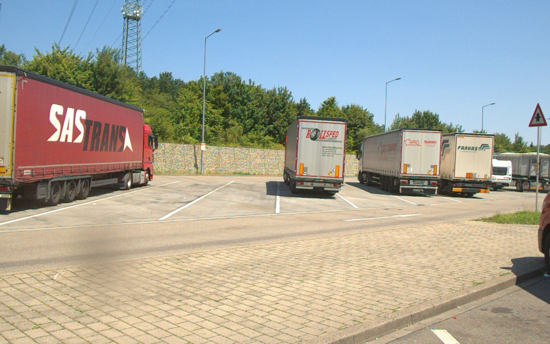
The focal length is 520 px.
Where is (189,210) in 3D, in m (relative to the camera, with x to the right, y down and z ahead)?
(-3.00, 1.29, 18.17)

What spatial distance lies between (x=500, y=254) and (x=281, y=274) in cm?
451

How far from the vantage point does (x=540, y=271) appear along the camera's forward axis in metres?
7.94

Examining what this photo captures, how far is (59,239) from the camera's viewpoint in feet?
35.9

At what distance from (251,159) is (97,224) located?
39.3 m

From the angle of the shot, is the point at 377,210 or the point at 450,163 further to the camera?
the point at 450,163

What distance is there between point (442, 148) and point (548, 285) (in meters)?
25.4

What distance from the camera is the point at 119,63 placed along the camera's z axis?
4817 centimetres

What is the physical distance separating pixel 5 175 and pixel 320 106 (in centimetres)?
5894

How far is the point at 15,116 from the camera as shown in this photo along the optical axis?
14681mm

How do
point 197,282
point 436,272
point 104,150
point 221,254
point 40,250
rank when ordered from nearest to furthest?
point 197,282 → point 436,272 → point 221,254 → point 40,250 → point 104,150

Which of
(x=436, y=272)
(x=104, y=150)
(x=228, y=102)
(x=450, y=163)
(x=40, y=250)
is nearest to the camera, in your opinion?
(x=436, y=272)

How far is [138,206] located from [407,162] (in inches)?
730

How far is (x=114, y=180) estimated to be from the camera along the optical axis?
2395cm

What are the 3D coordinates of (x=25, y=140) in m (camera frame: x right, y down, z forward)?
(-7.30, -0.87, 15.37)

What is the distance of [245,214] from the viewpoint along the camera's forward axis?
18077mm

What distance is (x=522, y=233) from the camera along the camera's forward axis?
484 inches

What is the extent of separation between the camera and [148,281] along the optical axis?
6.41 meters

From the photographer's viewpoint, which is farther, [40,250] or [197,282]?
[40,250]

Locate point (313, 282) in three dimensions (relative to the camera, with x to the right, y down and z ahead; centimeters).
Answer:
(49, 133, 652)

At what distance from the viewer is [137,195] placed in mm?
23278

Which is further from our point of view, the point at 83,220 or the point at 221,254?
the point at 83,220

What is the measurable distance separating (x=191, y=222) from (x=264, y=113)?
44376mm
